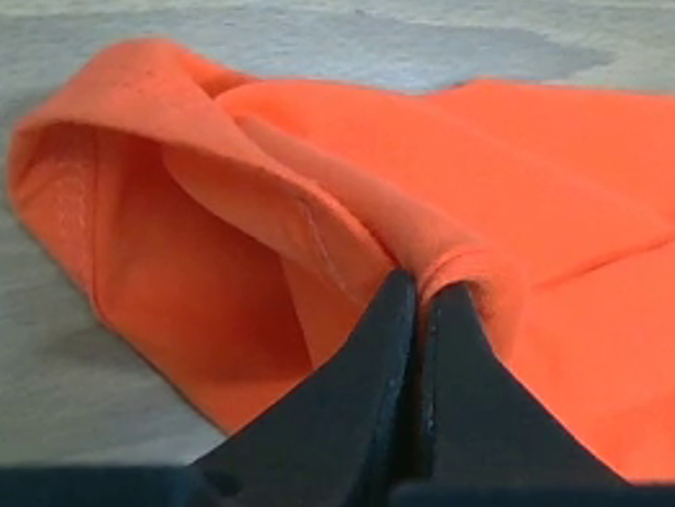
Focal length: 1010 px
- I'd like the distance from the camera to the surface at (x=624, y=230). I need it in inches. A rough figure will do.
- 12 inches
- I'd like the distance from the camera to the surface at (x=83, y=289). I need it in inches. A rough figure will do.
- 10 inches
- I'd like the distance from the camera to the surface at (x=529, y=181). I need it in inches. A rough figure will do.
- 11 inches
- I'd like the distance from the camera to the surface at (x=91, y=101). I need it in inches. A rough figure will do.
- 9 inches
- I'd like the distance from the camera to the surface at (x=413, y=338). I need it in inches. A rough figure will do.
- 5 inches
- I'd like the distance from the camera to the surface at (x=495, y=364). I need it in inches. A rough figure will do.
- 4 inches
